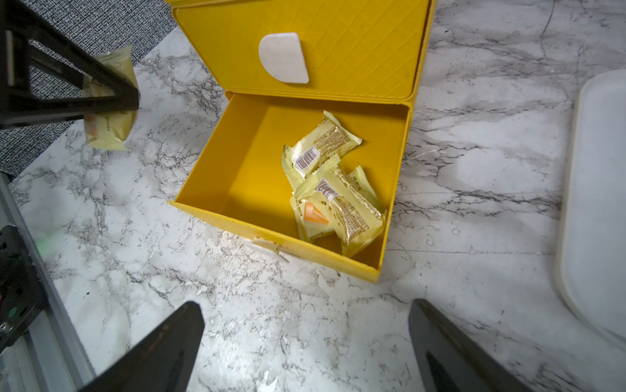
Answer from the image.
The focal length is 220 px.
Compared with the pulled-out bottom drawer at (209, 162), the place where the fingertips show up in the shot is lower.
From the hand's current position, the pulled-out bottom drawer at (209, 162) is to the left.
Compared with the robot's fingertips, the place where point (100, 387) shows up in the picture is lower.
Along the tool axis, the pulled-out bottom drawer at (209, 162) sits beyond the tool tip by 0.158m.
